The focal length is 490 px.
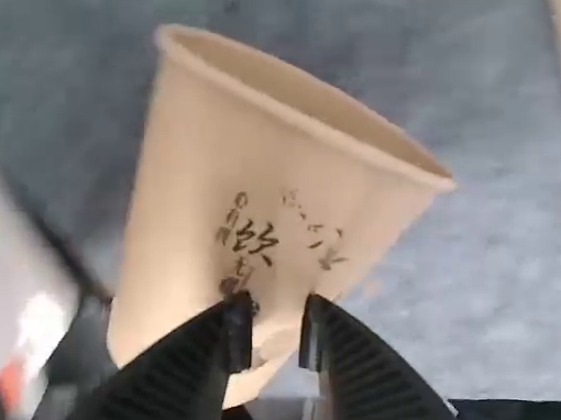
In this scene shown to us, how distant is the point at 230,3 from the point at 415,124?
2.69 inches

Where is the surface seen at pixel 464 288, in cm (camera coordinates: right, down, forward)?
(7.2, 3.1, 19.1)

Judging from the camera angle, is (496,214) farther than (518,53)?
Yes

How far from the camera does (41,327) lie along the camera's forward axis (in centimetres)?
17.2

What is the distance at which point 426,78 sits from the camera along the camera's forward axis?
157 mm

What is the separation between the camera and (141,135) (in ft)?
0.514

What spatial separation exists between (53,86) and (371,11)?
0.095 metres

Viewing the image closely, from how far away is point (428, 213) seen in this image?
176 mm

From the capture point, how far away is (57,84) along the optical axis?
0.148 m

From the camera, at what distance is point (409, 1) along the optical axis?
147 millimetres

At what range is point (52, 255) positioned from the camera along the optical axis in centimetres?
17.0

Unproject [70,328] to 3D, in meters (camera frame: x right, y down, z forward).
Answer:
(-0.076, 0.043, 0.181)

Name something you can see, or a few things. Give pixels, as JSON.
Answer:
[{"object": "paper cup", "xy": [266, 183]}]

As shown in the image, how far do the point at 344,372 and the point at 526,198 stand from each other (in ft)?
0.373

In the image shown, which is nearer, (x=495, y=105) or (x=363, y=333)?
(x=363, y=333)

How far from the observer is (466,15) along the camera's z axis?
0.150 meters

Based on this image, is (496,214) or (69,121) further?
(496,214)

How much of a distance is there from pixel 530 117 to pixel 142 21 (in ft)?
0.411
